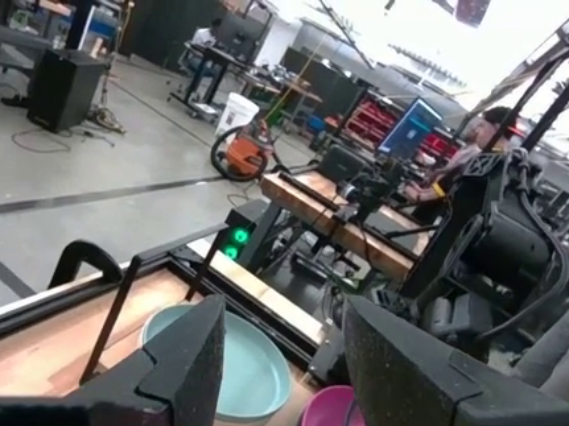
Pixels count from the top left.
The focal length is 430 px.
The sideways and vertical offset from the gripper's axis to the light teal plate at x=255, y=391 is 6 millimetres left and 285 millimetres down.
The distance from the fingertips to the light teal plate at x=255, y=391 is 428 millimetres.
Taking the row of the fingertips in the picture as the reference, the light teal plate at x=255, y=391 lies below it.
